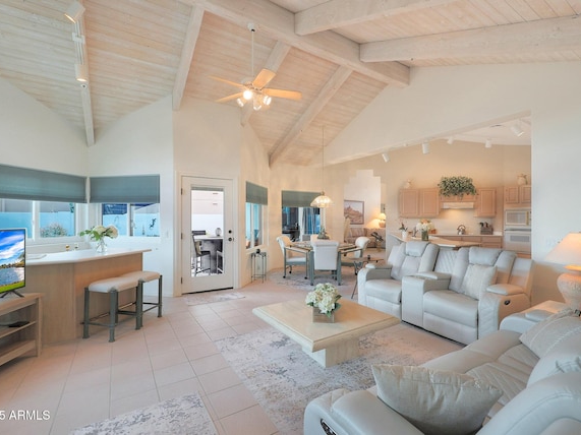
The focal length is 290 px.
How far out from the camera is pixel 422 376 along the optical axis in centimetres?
115

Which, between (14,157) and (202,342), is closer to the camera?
(202,342)

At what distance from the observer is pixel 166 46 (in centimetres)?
407

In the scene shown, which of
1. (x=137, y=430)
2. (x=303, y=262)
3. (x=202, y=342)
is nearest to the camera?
(x=137, y=430)

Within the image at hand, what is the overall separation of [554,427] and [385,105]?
583cm

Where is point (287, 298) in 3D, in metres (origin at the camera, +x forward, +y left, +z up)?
(5.01, 0.04, -1.38)

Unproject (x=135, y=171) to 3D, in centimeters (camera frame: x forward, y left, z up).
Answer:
(525, 270, 81)

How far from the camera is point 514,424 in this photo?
85 centimetres

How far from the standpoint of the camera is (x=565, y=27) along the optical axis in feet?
8.47

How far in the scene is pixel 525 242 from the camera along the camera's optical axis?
672 centimetres

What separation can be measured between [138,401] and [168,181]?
3609 millimetres

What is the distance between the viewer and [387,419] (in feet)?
3.61

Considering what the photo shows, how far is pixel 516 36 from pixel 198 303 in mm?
5270

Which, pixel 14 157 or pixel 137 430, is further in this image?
pixel 14 157

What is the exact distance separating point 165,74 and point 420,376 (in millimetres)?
5127

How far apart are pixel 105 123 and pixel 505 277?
21.4ft

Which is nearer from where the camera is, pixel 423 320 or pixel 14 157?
pixel 423 320

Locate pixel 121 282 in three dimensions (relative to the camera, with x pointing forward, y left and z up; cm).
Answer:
(356, 199, -76)

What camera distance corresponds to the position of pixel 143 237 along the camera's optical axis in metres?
5.30

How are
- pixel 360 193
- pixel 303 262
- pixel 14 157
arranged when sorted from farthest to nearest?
pixel 360 193, pixel 303 262, pixel 14 157

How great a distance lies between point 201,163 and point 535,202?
5042 mm

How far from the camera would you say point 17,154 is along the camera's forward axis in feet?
14.5

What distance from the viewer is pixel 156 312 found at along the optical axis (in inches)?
171
